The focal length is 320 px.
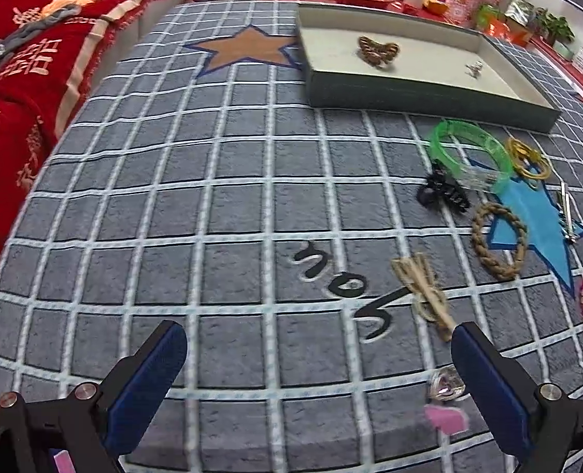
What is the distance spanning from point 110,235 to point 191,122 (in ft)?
0.369

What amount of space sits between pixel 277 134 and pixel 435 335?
0.570 ft

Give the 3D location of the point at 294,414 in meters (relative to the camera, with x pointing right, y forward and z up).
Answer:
(0.000, 0.128, -0.080)

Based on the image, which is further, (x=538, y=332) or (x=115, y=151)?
(x=115, y=151)

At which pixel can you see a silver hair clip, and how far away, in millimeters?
(567, 209), 195 millimeters

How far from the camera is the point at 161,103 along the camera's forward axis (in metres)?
0.256

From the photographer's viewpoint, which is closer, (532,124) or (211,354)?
(211,354)

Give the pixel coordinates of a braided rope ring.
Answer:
(497,248)

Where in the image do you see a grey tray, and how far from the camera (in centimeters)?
[424, 95], 23.9 centimeters

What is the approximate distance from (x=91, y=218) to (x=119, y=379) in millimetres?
152

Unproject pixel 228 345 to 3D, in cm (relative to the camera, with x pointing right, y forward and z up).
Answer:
(-3.1, 14.6, -5.2)

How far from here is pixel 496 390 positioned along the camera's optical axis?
0.222ft

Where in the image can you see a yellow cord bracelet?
(529, 160)

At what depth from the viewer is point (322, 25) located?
0.357 m

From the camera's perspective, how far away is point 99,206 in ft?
0.630

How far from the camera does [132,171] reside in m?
0.210

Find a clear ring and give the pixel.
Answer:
(445, 385)

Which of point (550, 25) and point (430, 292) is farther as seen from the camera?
point (550, 25)

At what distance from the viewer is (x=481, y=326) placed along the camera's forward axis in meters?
0.151

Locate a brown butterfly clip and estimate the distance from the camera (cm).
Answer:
(378, 52), 29.2 cm

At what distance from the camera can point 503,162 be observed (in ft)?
0.722

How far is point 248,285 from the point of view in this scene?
6.46 inches

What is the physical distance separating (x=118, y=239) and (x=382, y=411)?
176mm
